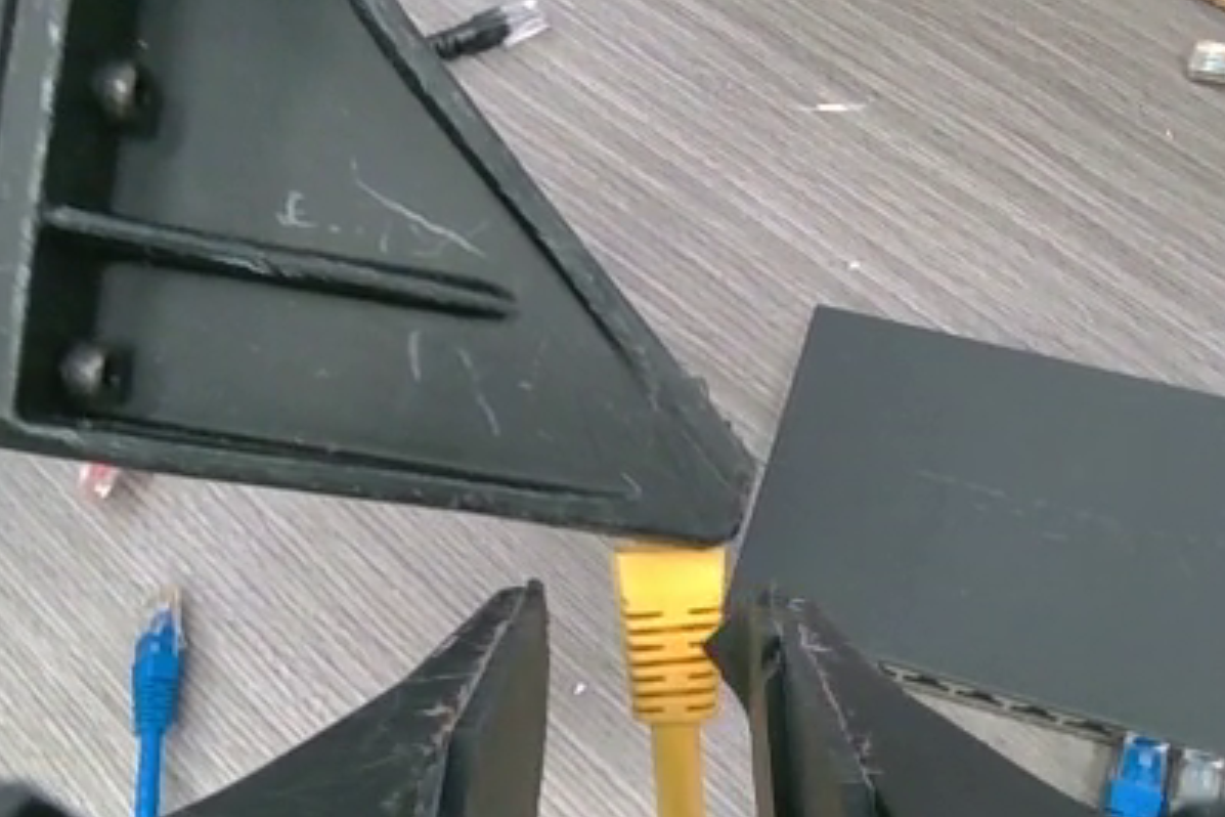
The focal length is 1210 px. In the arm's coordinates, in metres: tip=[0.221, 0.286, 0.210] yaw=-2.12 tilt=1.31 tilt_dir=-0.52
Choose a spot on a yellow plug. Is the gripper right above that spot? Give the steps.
Yellow plug: at (664, 618)
Where the gripper would land: (651, 629)
Error right in the image: about 0.002 m
Error up in the image: about 0.001 m
Image right, in the arm's axes = (cos(yaw), sin(yaw)) = (cos(-2.12), sin(-2.12)) = (-0.522, -0.853)
Image up, in the arm's axes = (-sin(yaw), cos(yaw)) = (0.853, -0.522)
Move = error right * image right + error up * image up = 0.002 * (-0.522, -0.853) + 0.001 * (0.853, -0.522) = (0.000, -0.002) m
Goal = tip + move = (0.221, 0.286) + (0.000, -0.002) = (0.221, 0.284) m
Length of the move = sqrt(0.000^2 + (-0.002)^2) = 0.002 m
Lined up (within 0.02 m)? 0.002 < 0.02, so yes
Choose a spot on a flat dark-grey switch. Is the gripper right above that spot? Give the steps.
Flat dark-grey switch: at (1069, 532)
Where the gripper would land: (651, 629)
Error right in the image: about 0.092 m
Error up in the image: about 0.078 m
Image right, in the arm's axes = (cos(yaw), sin(yaw)) = (cos(-2.12), sin(-2.12)) = (-0.522, -0.853)
Image up, in the arm's axes = (-sin(yaw), cos(yaw)) = (0.853, -0.522)
Move = error right * image right + error up * image up = 0.092 * (-0.522, -0.853) + 0.078 * (0.853, -0.522) = (0.019, -0.119) m
Goal = tip + move = (0.221, 0.286) + (0.019, -0.119) = (0.240, 0.167) m
Length of the move = sqrt(0.019^2 + (-0.119)^2) = 0.121 m
Lined up (within 0.02 m)? 0.121 >= 0.02, so no
